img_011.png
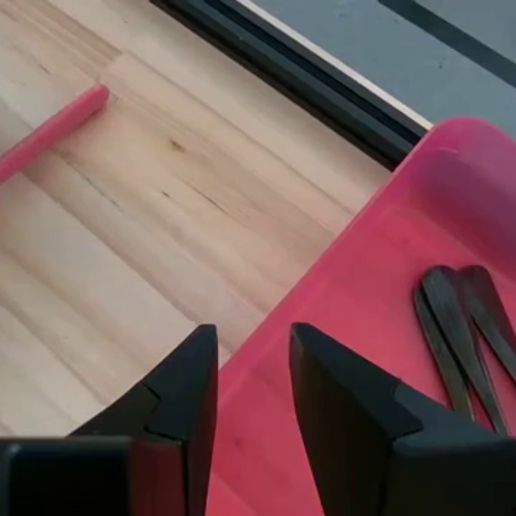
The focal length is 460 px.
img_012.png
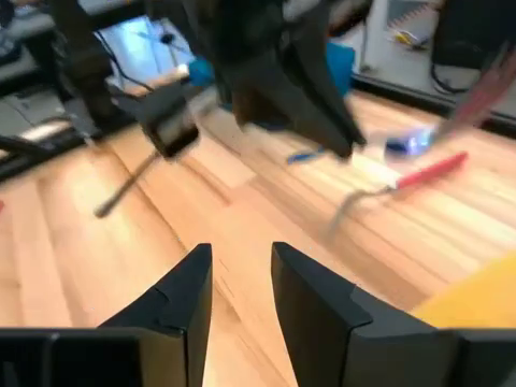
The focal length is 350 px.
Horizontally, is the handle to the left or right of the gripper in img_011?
left
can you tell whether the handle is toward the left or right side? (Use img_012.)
right
